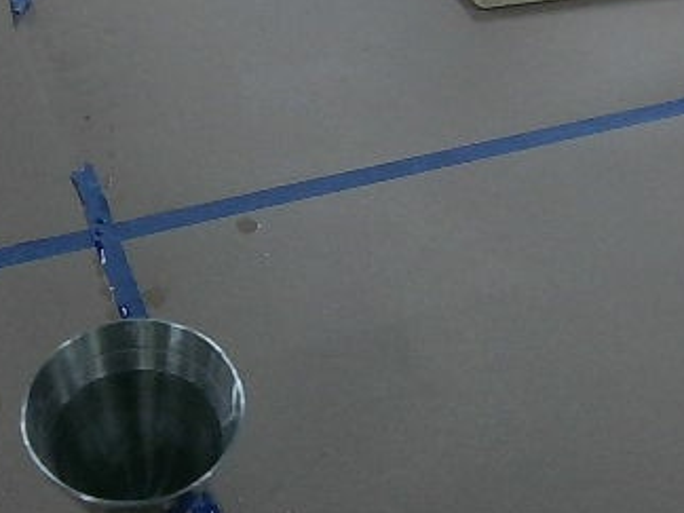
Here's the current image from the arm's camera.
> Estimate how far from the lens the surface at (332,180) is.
Maybe 43.6 centimeters.
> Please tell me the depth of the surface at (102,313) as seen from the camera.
37.3 centimeters, roughly.
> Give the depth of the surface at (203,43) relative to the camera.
That's 49.0 centimeters.
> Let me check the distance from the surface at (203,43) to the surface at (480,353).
It's about 21.8 centimeters.
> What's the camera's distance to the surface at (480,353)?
Roughly 38.1 centimeters from the viewpoint.
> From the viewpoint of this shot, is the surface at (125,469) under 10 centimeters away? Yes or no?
No
